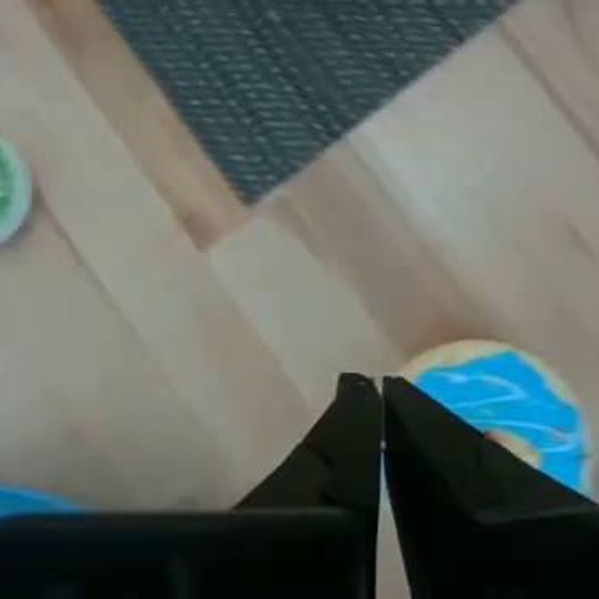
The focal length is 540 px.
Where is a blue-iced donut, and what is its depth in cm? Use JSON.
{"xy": [509, 413], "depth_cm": 19.2}
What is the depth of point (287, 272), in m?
0.230
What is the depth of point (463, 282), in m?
0.223
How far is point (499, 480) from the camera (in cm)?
6.4
